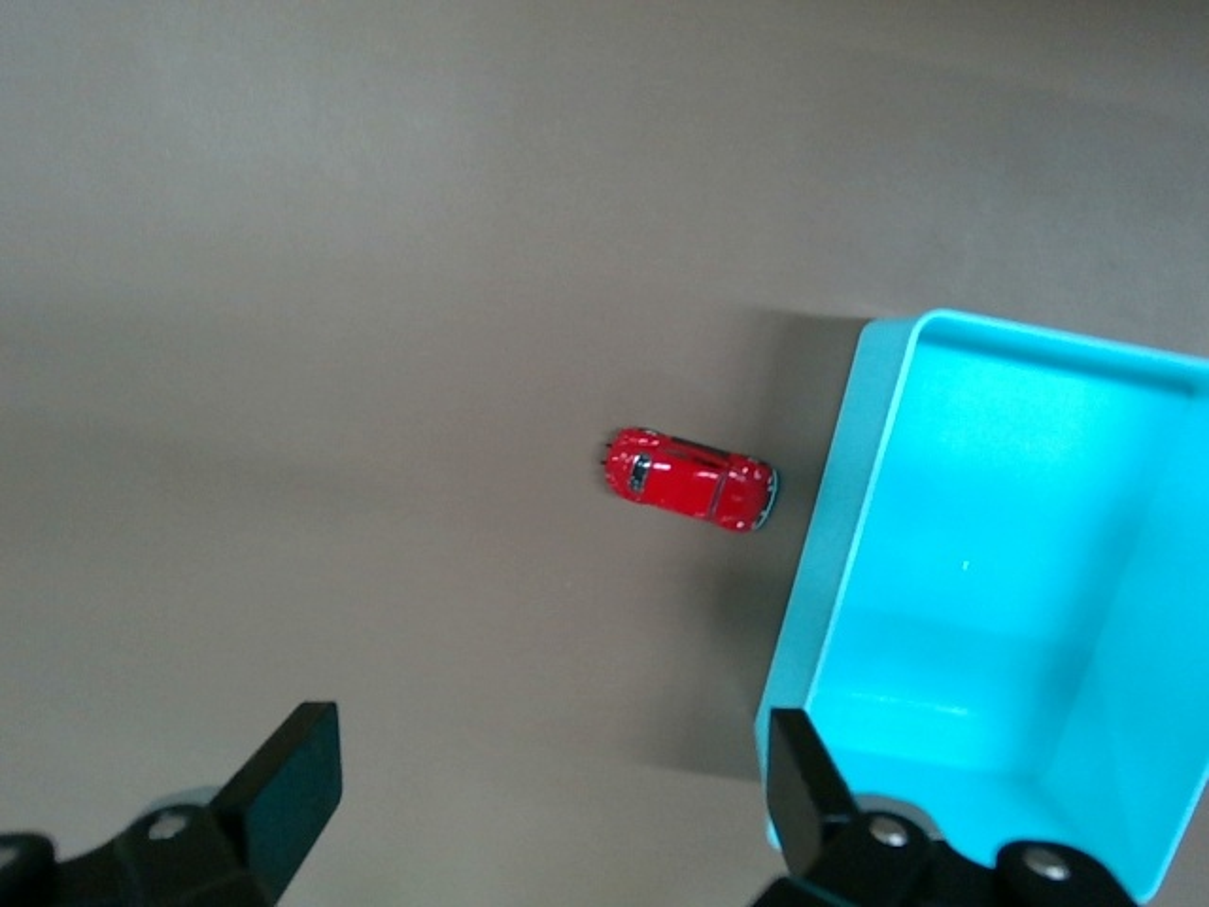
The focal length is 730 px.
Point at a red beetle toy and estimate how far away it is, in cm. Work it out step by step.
Pixel: (715, 486)
Opposite edges: (607, 454), (774, 503)
Apparent span = √((774 − 607)² + (503 − 454)²) = 174 px
Real span ≈ 10.4 cm
Depth = focal length × real span / apparent span = 730 × 10.4 / 174 = 43.6 cm
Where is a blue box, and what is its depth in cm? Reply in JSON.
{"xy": [992, 647], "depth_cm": 49.1}
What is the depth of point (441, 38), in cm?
40.3
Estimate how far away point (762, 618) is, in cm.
48.9
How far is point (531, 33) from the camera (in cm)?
40.2
